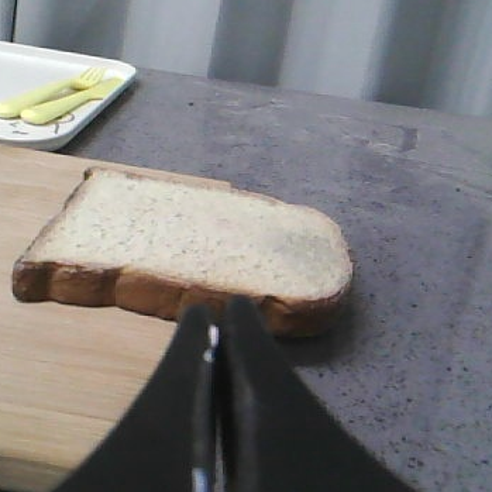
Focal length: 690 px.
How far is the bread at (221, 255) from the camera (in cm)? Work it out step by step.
Actual size: about 13.8 cm
Endpoints: (40, 231), (351, 273)
Apparent size = sqrt((351 - 40)^2 + (273 - 231)^2) = 314 px
Depth = focal length * actual size / apparent size = 690 * 13.8 / 314 = 30.3 cm
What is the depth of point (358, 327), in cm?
32.4
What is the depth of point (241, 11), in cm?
75.4
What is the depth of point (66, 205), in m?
0.329
